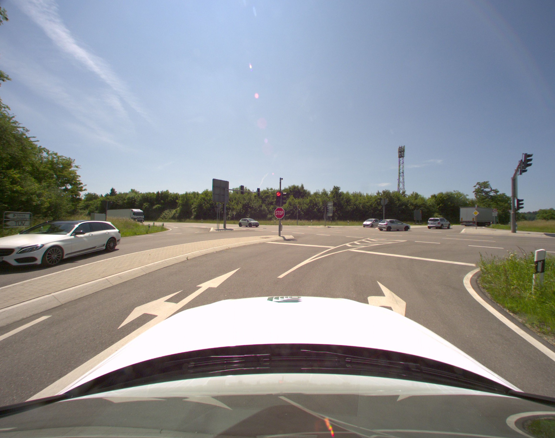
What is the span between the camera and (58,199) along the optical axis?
17996mm

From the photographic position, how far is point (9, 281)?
5148 millimetres

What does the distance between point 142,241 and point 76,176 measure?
17.9 metres

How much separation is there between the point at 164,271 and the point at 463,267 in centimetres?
953

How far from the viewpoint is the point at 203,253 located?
8803mm

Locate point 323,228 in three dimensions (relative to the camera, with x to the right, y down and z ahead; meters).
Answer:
(6.10, 1.59, 30.15)

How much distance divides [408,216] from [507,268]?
215 feet

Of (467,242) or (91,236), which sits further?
(467,242)

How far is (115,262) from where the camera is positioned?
6.55 meters

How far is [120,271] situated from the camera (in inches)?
208

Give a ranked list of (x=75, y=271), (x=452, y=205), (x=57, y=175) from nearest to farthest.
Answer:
1. (x=75, y=271)
2. (x=57, y=175)
3. (x=452, y=205)

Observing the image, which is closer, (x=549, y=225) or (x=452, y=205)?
(x=549, y=225)

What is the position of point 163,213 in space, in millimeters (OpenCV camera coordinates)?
(-43198, -1598, 76029)

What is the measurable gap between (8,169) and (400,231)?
3454 centimetres

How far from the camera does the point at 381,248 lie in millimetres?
11001

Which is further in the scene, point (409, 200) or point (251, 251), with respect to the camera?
point (409, 200)

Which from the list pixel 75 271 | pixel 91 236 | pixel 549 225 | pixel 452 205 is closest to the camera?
pixel 75 271

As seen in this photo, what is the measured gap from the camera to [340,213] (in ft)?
198

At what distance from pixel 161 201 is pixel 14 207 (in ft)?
224

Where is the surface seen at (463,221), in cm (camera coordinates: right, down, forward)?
(3779, 65, 4298)

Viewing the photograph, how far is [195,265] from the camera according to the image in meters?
6.85

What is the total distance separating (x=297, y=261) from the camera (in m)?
7.35

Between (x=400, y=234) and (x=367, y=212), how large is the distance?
144 ft
